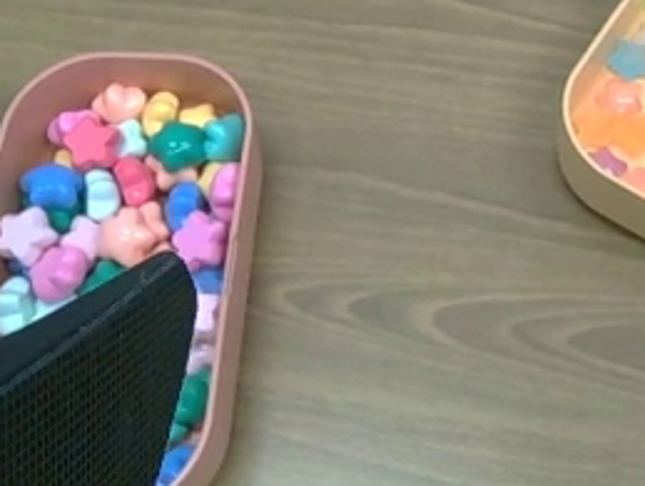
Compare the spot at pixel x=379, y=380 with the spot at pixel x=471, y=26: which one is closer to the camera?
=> Should be the spot at pixel x=379, y=380.
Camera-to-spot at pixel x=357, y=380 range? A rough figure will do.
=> I'd say 404 millimeters.
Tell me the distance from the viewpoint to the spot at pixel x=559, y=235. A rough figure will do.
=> The spot at pixel x=559, y=235 sits about 418 millimeters away.
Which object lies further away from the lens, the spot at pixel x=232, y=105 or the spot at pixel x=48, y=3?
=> The spot at pixel x=48, y=3 is further.
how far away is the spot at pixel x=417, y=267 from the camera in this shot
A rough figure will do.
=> I'd estimate 420 millimeters.
